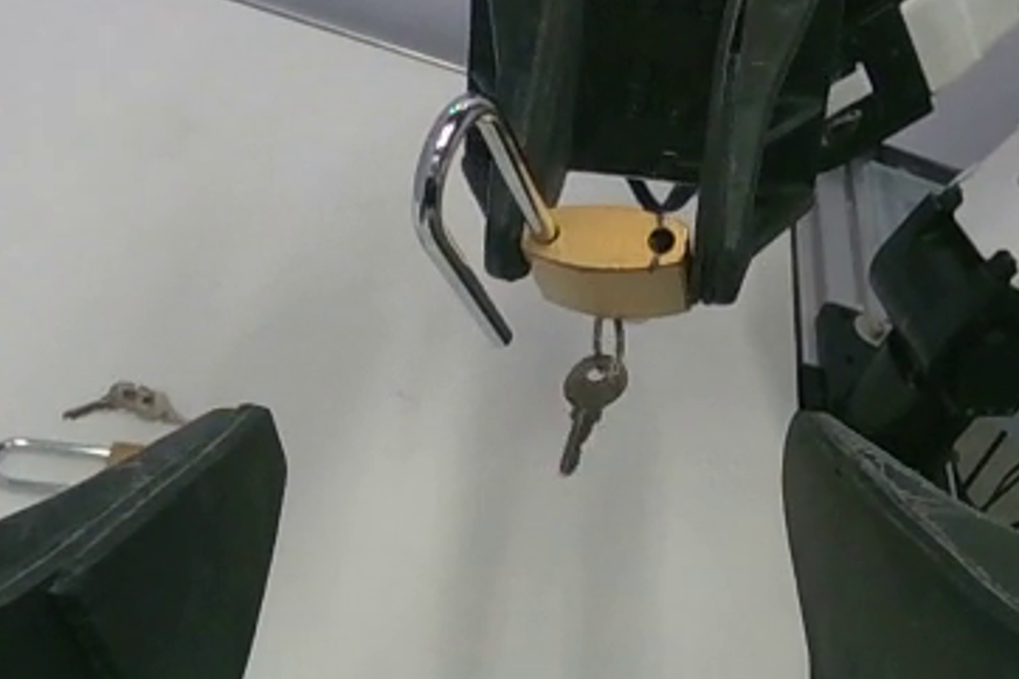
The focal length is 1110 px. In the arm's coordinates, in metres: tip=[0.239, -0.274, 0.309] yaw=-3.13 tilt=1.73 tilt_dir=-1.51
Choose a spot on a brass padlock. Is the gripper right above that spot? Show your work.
Brass padlock: at (615, 260)
Spot straight below the gripper: below the picture
Offset right in the picture ≈ 0.017 m
Offset up in the picture ≈ 0.051 m
Picture right, in the arm's axes = (cos(yaw), sin(yaw)) = (cos(-3.13), sin(-3.13)) = (-1.000, -0.012)
Picture up, in the arm's axes = (-sin(yaw), cos(yaw)) = (0.012, -1.000)
Move = offset right * picture right + offset up * picture up = 0.017 * (-1.000, -0.012) + 0.051 * (0.012, -1.000) = (-0.016, -0.051) m
Goal = tip + move = (0.239, -0.274) + (-0.016, -0.051) = (0.223, -0.325) m
Distance to move = sqrt((-0.016)^2 + (-0.051)^2) = 0.053 m
Lined up (within 0.02 m)? 0.053 >= 0.02, so no
